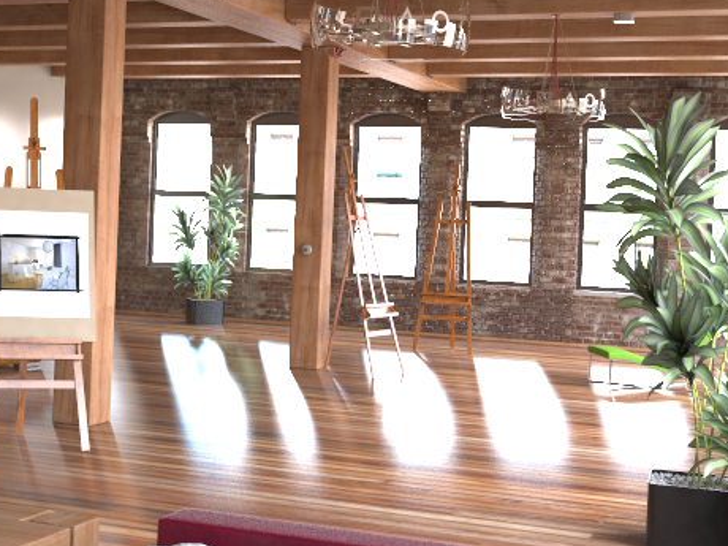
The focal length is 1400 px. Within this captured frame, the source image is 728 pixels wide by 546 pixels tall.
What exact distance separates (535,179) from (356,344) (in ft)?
10.8

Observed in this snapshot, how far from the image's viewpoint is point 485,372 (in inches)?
549

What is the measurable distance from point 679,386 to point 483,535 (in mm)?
7272

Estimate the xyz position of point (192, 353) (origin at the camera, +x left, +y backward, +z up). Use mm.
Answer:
(1764, -14329, -830)

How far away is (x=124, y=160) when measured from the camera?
764 inches

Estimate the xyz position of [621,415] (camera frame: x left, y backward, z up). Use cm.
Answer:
(-199, -1129, -111)

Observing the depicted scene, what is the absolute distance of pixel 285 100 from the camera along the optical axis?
18580 mm

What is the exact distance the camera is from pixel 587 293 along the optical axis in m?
17.5

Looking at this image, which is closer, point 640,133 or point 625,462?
point 625,462

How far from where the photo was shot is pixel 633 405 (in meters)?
11.9

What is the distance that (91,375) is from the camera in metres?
9.23

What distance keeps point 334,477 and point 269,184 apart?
37.0 feet

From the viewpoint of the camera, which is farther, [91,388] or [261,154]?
[261,154]

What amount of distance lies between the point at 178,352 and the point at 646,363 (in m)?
8.42

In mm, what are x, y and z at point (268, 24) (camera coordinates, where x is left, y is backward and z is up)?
(817, -11902, 2122)

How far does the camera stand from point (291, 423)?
9900 millimetres

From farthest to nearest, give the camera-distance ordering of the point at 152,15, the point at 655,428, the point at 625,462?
the point at 152,15 → the point at 655,428 → the point at 625,462

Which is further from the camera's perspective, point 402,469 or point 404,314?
point 404,314

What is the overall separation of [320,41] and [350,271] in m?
11.7

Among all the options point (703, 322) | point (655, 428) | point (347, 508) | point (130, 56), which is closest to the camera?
point (703, 322)

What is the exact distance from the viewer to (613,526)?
7097 millimetres

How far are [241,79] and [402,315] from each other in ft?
12.6

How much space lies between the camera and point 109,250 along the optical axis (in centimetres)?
937
